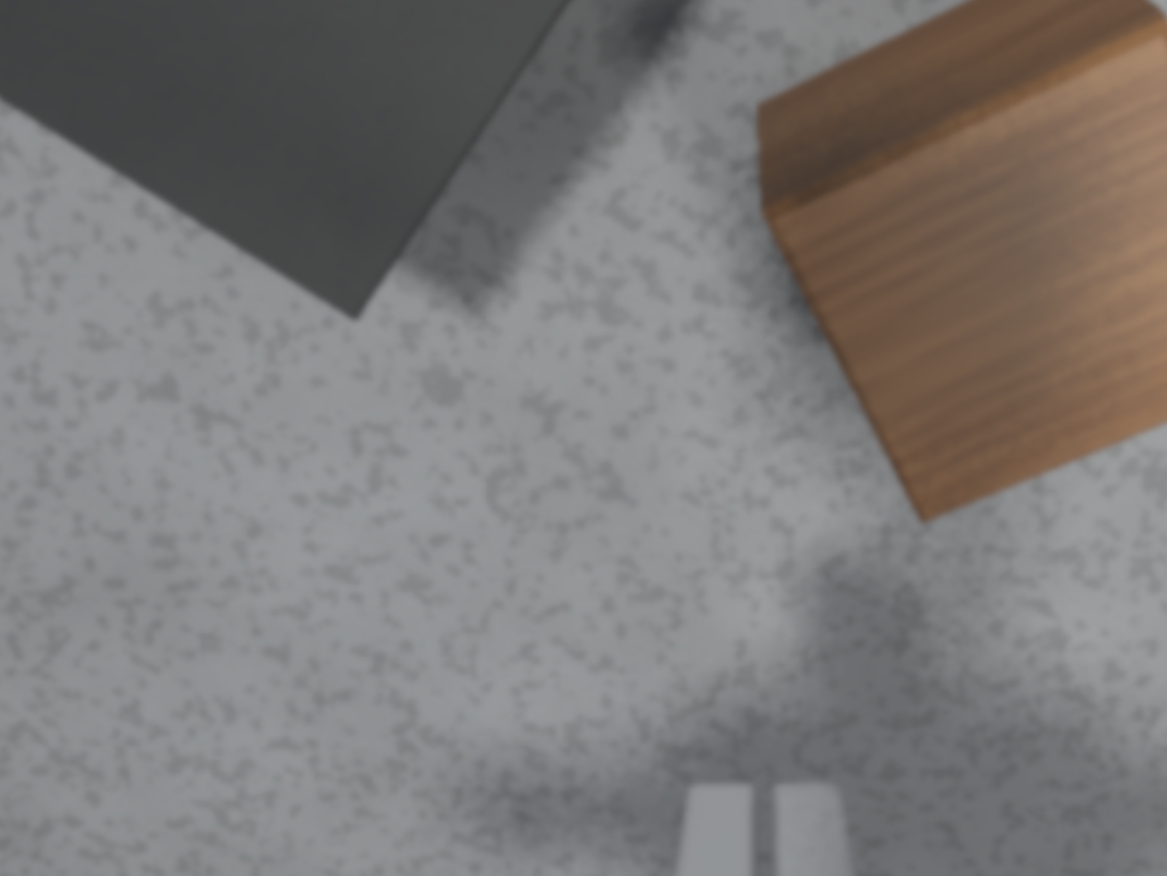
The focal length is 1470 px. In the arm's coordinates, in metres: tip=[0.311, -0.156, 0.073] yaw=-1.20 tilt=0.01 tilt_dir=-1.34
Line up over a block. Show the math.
Block: pixel (1014, 230)
Spot straight below the gripper: (751, 227)
Offset right in the image ≈ 0.033 m
Offset up in the image ≈ 0.017 m
Image right, in the arm's axes = (cos(yaw), sin(yaw)) = (cos(-1.20), sin(-1.20)) = (0.362, -0.932)
Image up, in the arm's axes = (-sin(yaw), cos(yaw)) = (0.932, 0.362)
Move = offset right × image right + offset up × image up = 0.033 × (0.362, -0.932) + 0.017 × (0.932, 0.362) = (0.028, -0.025) m
Goal = tip + move = (0.311, -0.156) + (0.028, -0.025) = (0.339, -0.181) m
Distance to move = √(0.028² + (-0.025)²) = 0.038 m
Lined up before moving (within 0.02 m)? 0.038 ≥ 0.02, so no
